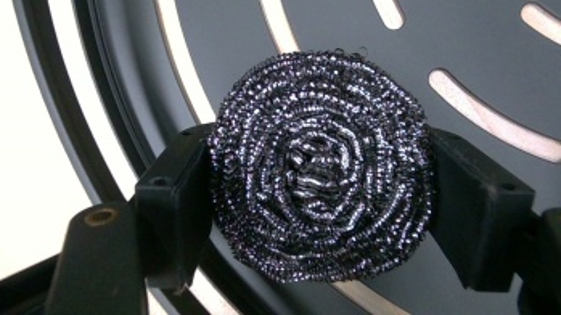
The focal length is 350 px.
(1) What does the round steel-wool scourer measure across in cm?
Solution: About 4.7 centimeters
